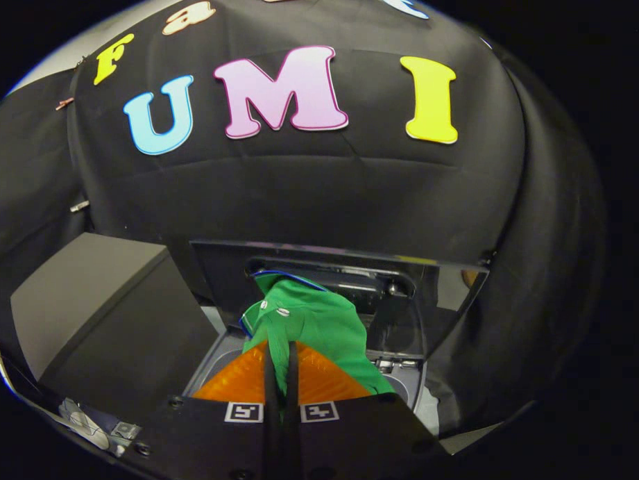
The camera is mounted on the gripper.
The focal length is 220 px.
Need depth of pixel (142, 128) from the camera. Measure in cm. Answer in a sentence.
Seen from the camera, pixel (142, 128) lies at a depth of 53.2 centimetres.

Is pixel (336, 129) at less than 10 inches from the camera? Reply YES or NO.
NO

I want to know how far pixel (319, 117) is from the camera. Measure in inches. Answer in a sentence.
Relative to the camera, pixel (319, 117) sits at a depth of 21.3 inches.

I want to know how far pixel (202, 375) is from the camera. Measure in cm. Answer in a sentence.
The range from the camera to pixel (202, 375) is 32.6 centimetres.

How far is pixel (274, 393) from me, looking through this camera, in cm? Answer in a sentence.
Pixel (274, 393) appears at a camera distance of 7.7 centimetres.

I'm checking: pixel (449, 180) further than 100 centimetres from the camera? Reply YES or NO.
NO

